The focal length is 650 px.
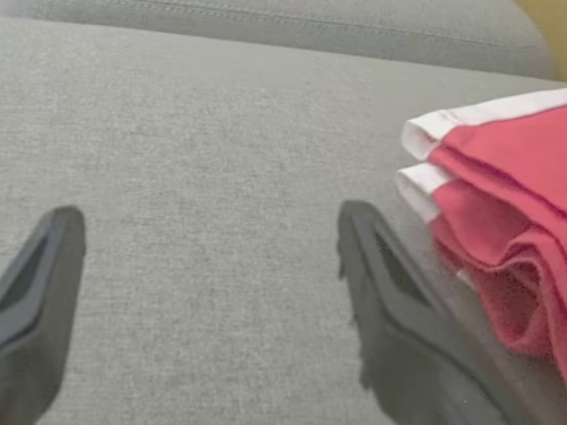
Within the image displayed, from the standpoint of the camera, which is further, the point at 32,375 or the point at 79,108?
the point at 79,108

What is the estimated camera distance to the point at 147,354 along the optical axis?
0.203m

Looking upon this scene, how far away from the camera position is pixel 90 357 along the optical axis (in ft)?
0.646

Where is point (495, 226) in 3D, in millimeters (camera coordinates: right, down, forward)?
(73, 5, 236)

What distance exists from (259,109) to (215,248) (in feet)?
0.373

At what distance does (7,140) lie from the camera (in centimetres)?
26.6

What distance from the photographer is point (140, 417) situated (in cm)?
18.8

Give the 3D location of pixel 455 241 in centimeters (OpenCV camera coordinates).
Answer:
(6.1, 1.0, 24.2)

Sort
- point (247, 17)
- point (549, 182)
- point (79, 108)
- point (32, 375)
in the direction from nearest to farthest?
1. point (32, 375)
2. point (549, 182)
3. point (79, 108)
4. point (247, 17)

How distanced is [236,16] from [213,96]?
0.249 meters

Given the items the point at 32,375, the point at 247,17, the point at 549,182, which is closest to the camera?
the point at 32,375

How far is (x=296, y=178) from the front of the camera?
291 mm

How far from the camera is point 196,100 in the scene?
0.332m

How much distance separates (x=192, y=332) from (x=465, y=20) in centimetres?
53.4

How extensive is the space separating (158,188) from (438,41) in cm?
44.1

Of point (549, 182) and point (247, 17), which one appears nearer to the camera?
point (549, 182)

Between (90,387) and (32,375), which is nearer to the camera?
(32,375)

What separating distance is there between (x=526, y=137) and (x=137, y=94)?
7.21 inches

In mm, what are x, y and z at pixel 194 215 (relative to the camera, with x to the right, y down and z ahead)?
(-36, 1, 257)

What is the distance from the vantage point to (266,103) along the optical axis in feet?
1.134

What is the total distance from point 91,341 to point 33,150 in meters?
0.103

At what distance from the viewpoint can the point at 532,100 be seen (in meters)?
0.277

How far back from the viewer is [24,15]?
53.8cm
